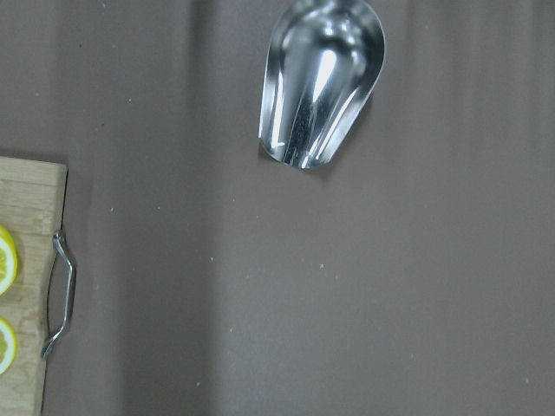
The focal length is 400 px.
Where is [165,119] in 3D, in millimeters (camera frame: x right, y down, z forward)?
(-106, -82, 374)

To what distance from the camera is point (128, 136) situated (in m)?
0.37

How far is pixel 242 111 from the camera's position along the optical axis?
37.5 cm

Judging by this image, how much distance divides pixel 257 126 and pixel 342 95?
3.25 inches

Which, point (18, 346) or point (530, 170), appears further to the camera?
point (530, 170)

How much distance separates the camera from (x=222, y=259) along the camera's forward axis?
37.6 cm

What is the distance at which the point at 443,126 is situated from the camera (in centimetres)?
37.9

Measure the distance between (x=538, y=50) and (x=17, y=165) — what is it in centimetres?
49.2

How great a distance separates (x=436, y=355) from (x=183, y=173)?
0.29m

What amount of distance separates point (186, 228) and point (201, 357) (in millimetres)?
122

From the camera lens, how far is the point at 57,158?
37.2 cm

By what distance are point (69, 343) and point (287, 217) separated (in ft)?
0.77

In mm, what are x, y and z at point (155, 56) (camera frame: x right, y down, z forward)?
(-114, -140, 373)

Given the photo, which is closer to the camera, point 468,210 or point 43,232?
point 43,232

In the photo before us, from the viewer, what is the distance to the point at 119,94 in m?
0.37

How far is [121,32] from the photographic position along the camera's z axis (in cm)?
37.2

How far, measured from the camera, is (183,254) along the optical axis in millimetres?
375

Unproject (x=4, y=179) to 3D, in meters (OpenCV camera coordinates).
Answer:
(-0.242, -0.024, 0.354)

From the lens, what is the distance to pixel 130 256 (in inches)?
14.72

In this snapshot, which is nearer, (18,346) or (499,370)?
(18,346)

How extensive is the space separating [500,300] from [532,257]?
0.166 feet
